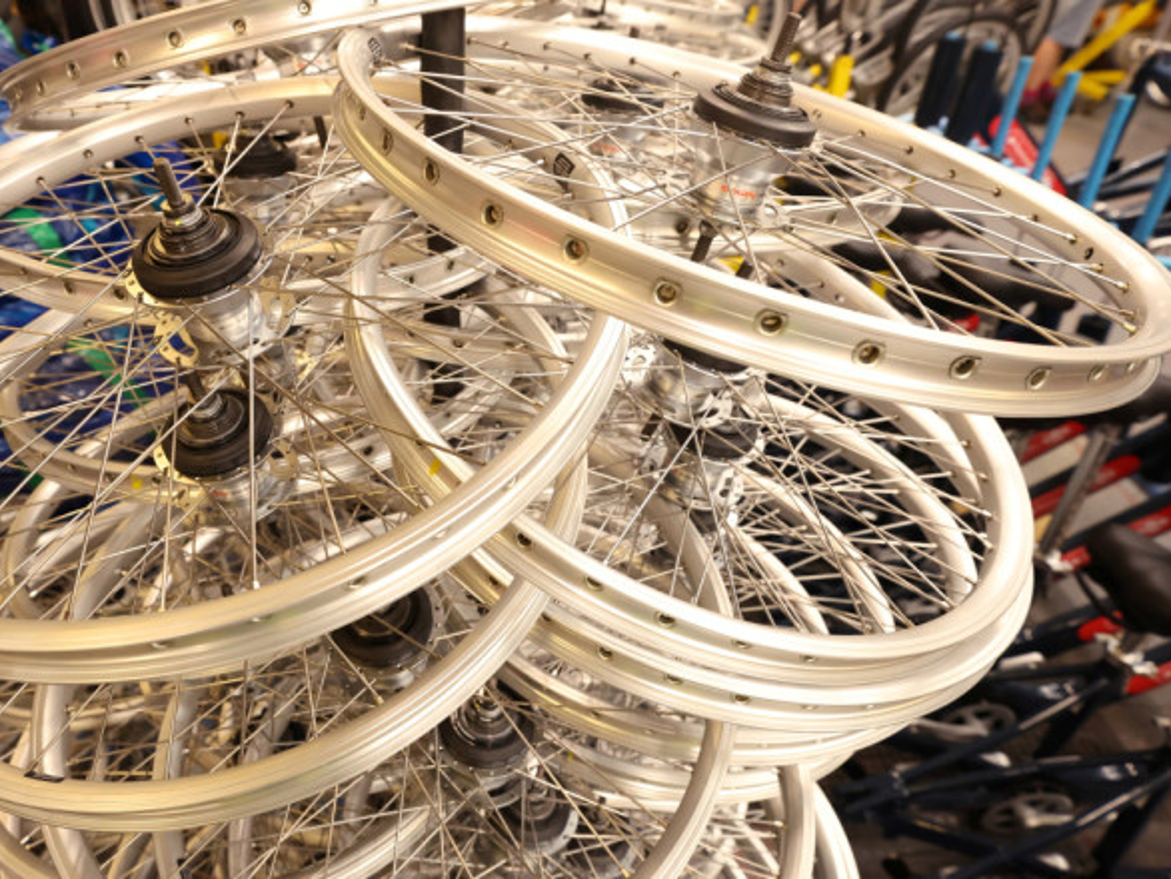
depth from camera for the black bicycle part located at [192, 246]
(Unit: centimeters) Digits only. 60.6
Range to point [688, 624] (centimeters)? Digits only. 53.6
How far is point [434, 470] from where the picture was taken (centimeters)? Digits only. 56.5
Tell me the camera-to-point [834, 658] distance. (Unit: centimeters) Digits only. 55.7
